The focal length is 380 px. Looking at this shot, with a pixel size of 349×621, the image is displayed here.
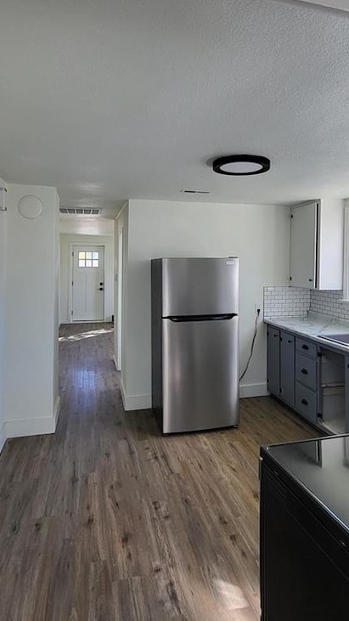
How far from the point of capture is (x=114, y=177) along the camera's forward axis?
2859 mm

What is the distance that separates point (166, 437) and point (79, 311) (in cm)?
616

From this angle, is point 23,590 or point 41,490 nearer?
point 23,590

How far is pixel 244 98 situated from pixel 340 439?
1340 mm

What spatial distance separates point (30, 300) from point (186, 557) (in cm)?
234

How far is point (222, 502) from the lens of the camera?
8.63 feet

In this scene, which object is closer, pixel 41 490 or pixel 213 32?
pixel 213 32

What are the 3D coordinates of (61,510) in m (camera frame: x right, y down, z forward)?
(-0.70, 1.23, 2.62)

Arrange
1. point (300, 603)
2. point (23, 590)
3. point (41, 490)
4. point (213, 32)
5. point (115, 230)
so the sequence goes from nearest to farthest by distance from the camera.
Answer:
point (213, 32)
point (300, 603)
point (23, 590)
point (41, 490)
point (115, 230)

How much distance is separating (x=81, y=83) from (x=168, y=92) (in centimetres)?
32

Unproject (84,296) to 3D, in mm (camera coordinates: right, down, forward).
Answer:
(-2107, -410, 9230)

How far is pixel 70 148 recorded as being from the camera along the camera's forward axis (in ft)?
6.98

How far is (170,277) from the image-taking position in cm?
344

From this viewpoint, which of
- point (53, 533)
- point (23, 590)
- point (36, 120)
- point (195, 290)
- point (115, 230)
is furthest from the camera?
point (115, 230)

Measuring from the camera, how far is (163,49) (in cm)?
107

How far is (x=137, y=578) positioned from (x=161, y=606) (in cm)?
19

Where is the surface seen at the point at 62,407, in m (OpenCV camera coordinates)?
(-1.19, 1.00, 4.32)

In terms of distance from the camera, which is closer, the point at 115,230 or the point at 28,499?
the point at 28,499

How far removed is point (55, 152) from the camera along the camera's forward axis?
222 cm

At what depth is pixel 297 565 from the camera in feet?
3.89

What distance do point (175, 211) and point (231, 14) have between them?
310cm

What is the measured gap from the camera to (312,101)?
1392mm

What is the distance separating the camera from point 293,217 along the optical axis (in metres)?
4.24
